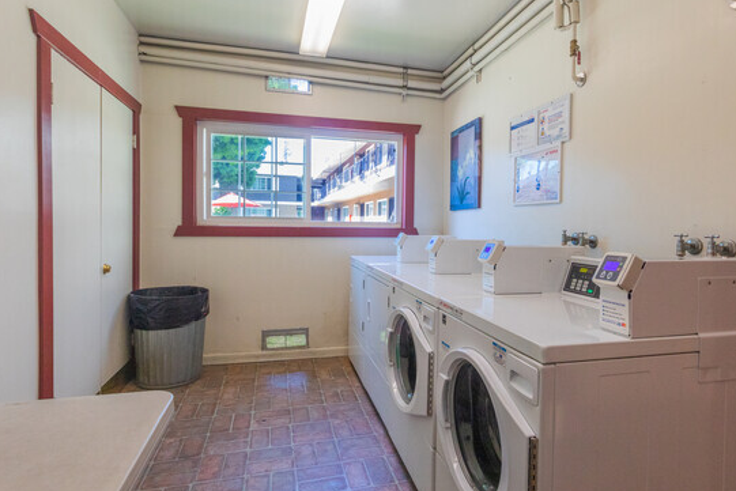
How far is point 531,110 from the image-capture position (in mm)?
2392

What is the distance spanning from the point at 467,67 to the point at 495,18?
1.63ft

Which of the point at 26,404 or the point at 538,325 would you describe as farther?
the point at 538,325

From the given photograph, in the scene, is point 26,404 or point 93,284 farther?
point 93,284

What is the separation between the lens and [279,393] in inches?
112

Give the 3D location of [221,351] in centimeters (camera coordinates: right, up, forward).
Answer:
(-123, -90, 345)

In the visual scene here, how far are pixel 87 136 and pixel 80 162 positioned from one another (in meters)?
0.18

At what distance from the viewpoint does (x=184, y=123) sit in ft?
10.9

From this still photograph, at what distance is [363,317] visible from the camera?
113 inches

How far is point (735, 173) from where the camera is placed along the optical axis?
130 cm

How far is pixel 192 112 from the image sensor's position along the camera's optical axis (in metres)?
3.32

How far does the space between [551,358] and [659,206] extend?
1.08 meters

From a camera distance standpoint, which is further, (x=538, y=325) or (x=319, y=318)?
(x=319, y=318)

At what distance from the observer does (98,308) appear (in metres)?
2.58

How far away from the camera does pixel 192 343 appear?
9.92 feet

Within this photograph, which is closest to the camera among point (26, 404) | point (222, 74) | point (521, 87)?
point (26, 404)

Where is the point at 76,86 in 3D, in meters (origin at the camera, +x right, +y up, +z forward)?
(-1.56, 0.86, 2.27)

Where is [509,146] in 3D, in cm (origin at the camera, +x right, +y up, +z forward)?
(96, 67, 263)

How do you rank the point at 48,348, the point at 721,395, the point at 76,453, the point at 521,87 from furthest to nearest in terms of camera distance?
1. the point at 521,87
2. the point at 48,348
3. the point at 721,395
4. the point at 76,453

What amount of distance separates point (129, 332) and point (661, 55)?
364 cm

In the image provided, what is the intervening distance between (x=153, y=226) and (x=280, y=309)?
121 centimetres

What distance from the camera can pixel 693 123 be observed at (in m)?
1.44

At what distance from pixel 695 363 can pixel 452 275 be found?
1.32 meters
